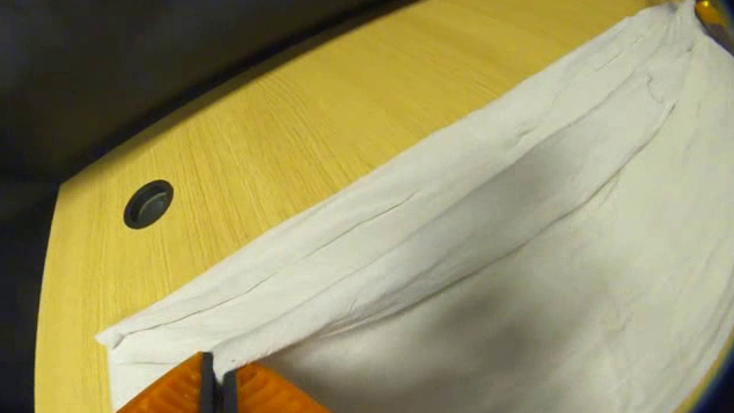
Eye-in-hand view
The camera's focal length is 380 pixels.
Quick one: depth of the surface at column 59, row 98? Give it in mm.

274 millimetres

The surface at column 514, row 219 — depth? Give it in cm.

19.1 centimetres

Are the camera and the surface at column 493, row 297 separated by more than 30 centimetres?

No

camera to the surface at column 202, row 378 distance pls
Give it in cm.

11.2 centimetres

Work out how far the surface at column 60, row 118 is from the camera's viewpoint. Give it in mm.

292 millimetres

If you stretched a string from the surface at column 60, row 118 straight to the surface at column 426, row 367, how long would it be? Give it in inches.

17.0 inches

